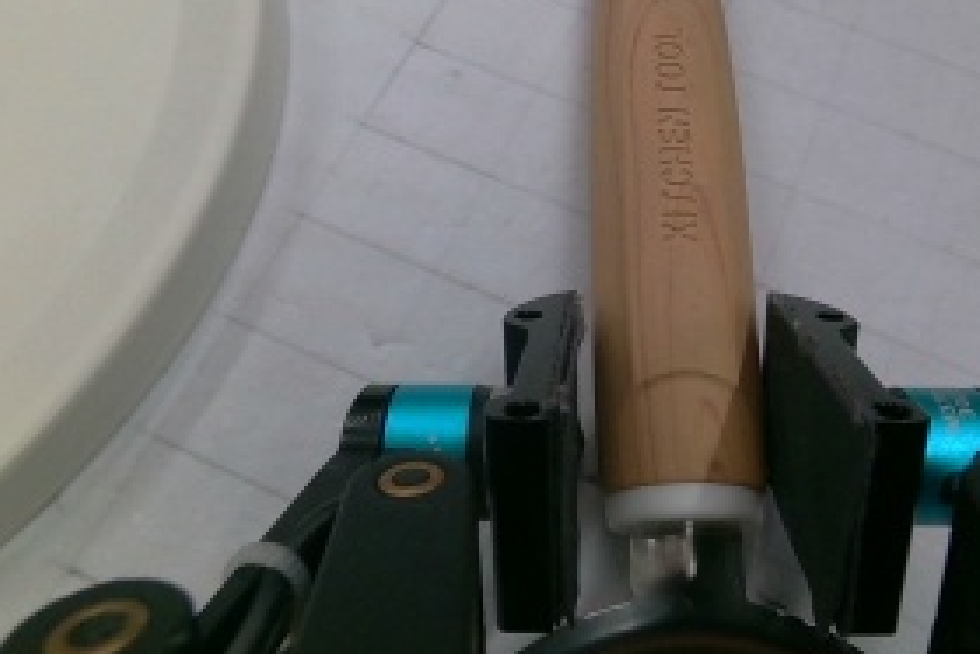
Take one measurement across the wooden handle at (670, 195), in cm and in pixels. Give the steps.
Actual size ≈ 1.9 cm
Edges: (592, 198), (742, 194)
Apparent size = √((742 − 592)² + (198 − 194)²) = 150 px
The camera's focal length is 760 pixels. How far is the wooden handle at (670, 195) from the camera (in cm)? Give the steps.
Depth = focal length × actual size ÷ apparent size = 760 × 1.9 ÷ 150 = 9.6 cm
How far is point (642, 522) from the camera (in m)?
0.082
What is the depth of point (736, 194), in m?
0.097
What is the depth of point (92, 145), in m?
0.112
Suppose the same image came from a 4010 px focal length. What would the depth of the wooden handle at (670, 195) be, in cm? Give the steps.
Depth = focal length × actual size ÷ apparent size = 4010 × 1.9 ÷ 150 = 50.8 cm
